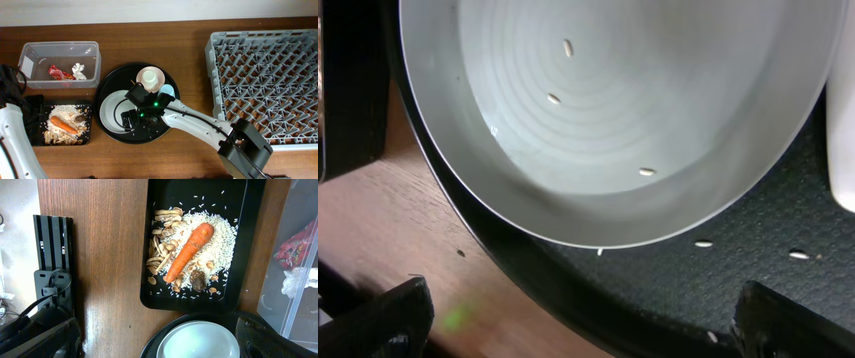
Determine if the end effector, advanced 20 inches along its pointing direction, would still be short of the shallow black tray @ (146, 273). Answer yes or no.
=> no
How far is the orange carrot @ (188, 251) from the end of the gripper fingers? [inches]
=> 8.5 inches
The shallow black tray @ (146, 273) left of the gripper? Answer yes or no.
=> yes
